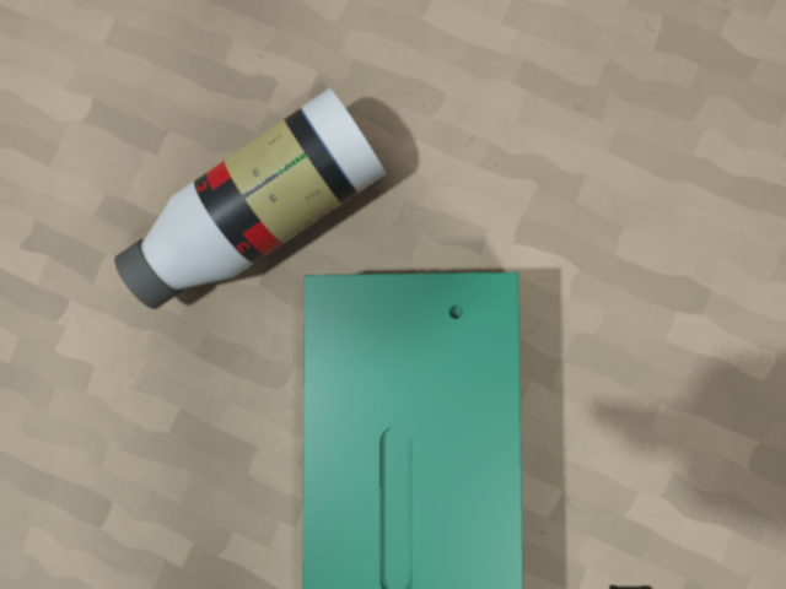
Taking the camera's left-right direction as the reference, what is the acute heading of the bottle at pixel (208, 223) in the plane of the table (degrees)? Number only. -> 33
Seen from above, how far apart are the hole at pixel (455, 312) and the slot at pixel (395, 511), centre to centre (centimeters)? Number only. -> 8.3
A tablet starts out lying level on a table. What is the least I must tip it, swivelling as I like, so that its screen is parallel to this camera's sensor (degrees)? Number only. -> 7
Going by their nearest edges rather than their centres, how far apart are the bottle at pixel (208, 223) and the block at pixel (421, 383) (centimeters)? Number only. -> 2.3
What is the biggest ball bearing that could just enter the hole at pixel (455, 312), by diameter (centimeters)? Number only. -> 0.6
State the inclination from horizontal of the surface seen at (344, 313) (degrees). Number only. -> 0
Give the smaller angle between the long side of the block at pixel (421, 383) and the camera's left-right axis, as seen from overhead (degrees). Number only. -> 90
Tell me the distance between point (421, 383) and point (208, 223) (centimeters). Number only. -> 11.2
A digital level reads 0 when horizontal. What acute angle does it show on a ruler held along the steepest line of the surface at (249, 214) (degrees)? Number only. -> 27
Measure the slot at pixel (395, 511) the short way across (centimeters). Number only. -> 1.3
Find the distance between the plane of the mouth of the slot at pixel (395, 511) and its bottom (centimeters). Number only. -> 0.3
